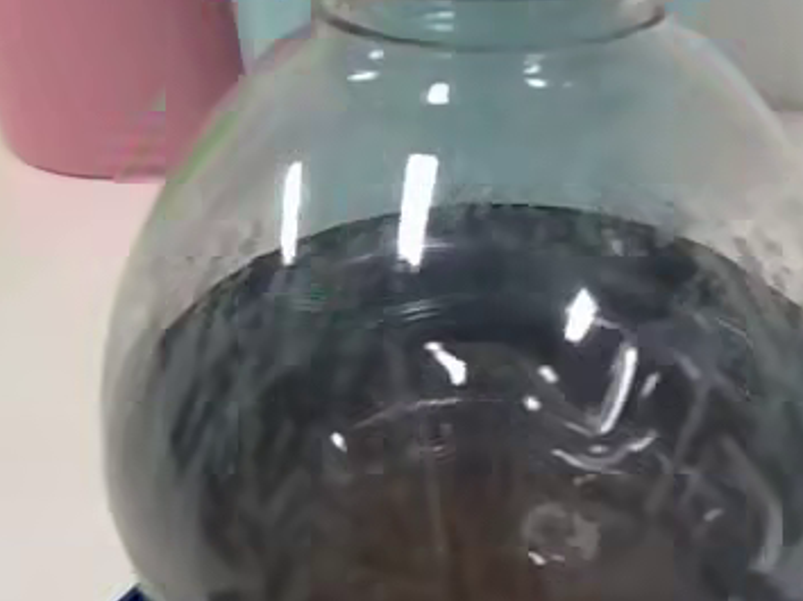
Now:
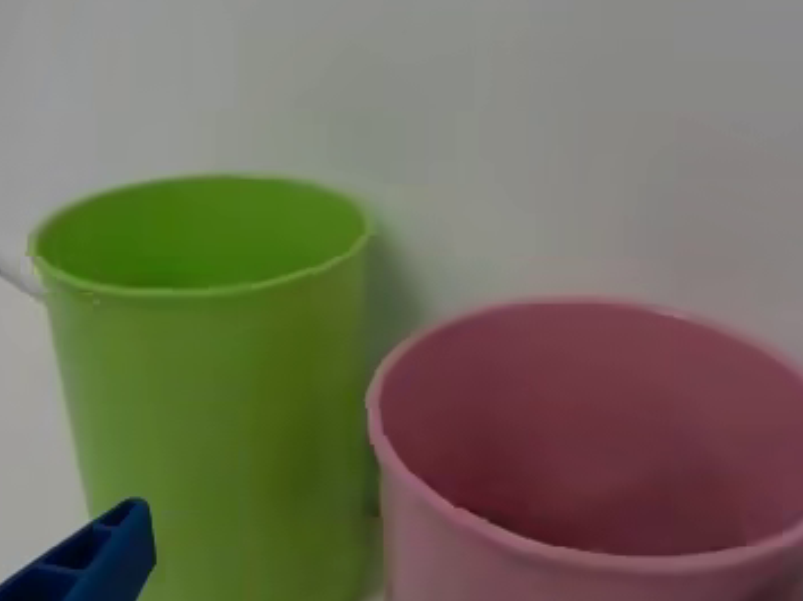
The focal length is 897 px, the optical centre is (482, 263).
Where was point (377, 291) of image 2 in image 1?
out of view
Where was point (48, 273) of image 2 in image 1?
out of view
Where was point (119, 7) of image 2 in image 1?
out of view
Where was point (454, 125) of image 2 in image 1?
out of view
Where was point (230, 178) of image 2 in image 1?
out of view
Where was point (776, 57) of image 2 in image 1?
out of view
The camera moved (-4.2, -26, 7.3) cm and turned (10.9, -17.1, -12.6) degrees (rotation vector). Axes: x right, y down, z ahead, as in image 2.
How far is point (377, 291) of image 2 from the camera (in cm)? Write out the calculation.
Match in image 1: out of view, so can't triangulate
Depth by eye ≈ 51.5 cm
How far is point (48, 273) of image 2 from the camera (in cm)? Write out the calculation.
Match in image 1: out of view, so can't triangulate
Depth by eye ≈ 38.5 cm
